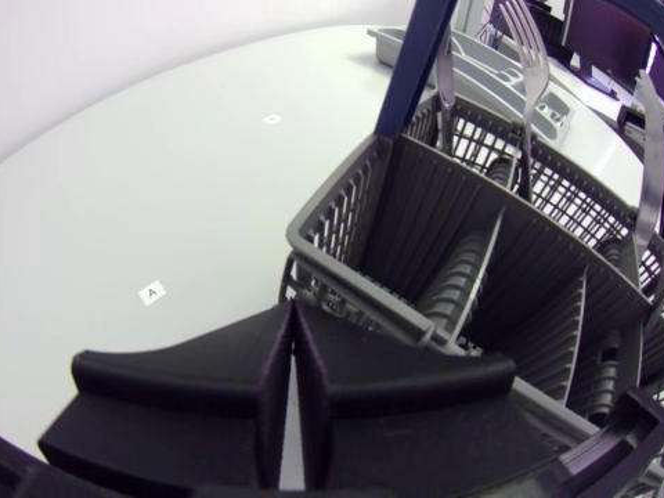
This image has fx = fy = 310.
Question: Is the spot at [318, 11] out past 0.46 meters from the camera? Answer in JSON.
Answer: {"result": true}

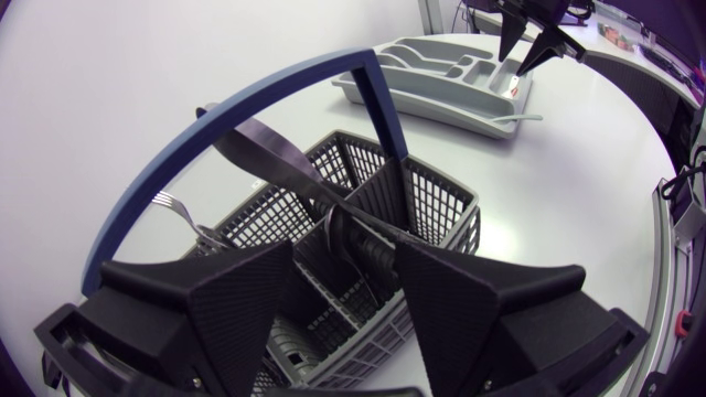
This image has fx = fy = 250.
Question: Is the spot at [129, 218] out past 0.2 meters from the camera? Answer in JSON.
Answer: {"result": false}

